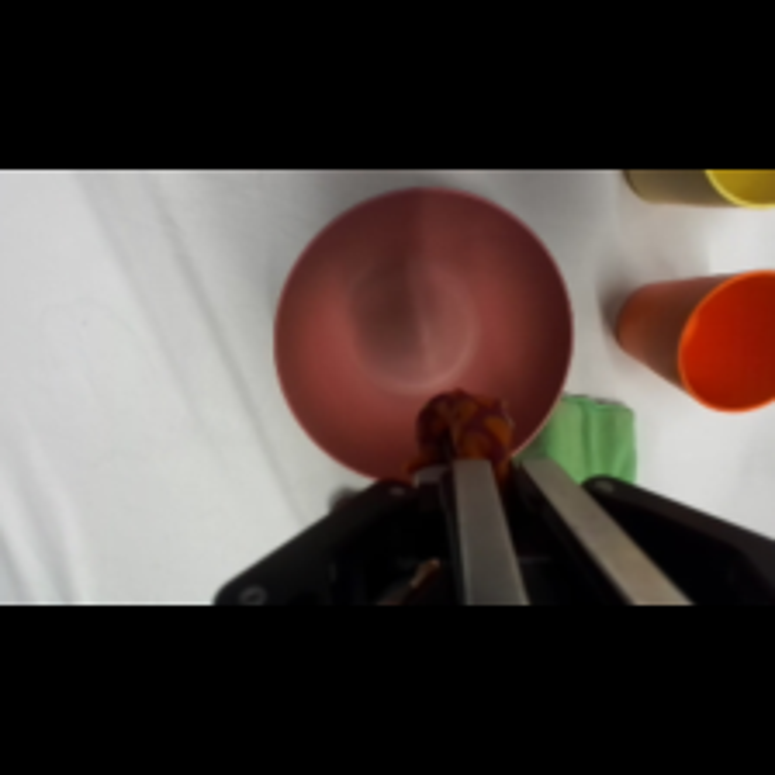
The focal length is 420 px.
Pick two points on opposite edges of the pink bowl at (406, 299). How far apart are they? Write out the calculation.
True size ≈ 17.2 cm
Edges: (278, 333), (569, 333)
Size in pixels = 569 − 278 = 291 px
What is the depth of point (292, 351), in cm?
25.4
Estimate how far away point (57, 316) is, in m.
0.292
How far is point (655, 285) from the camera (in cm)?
28.0
